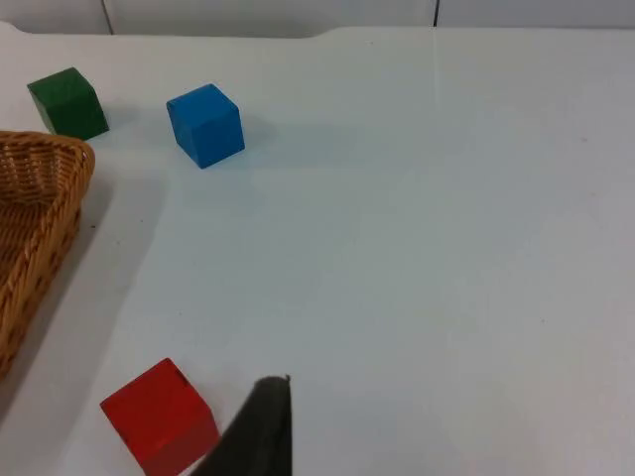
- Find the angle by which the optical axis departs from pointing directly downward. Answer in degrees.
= 41
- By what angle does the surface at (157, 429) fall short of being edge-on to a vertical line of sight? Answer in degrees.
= 90
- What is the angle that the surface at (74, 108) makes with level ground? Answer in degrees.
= 89
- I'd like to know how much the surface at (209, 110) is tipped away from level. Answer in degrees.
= 3
